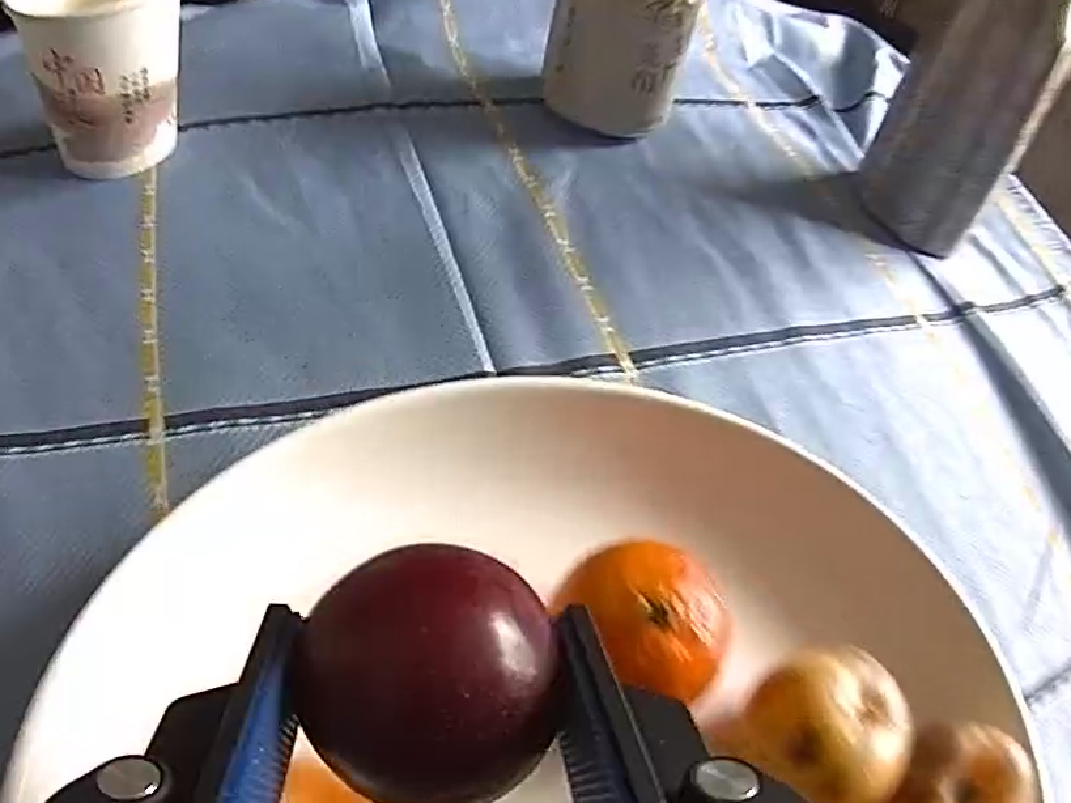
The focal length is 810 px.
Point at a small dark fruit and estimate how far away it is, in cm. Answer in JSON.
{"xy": [424, 668], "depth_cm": 10.0}
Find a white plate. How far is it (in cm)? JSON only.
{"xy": [534, 474], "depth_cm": 21.5}
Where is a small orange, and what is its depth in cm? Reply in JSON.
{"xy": [657, 610], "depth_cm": 16.7}
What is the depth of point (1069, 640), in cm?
21.9
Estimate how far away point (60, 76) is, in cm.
26.2
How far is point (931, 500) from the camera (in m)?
0.250
